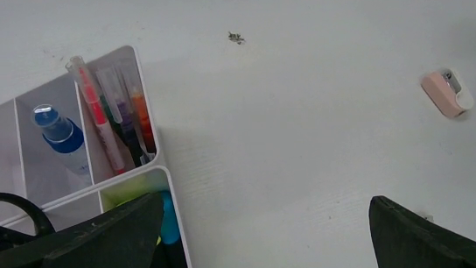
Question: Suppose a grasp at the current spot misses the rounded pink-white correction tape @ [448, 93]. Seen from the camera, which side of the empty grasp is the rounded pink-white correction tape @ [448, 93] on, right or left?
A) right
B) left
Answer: A

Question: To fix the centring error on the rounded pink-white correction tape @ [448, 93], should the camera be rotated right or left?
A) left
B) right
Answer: B

